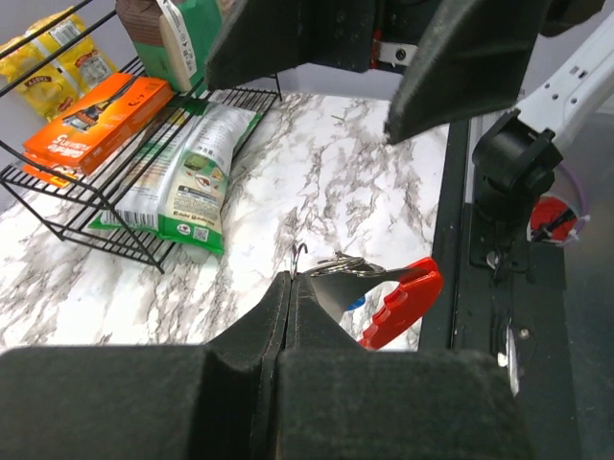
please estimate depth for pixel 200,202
approx. 0.516 m

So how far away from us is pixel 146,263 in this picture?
approx. 0.525 m

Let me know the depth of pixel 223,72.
approx. 0.168 m

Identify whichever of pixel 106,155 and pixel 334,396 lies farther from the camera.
pixel 106,155

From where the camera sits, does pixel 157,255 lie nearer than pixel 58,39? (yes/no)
yes

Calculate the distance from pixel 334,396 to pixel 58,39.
approx. 0.813 m

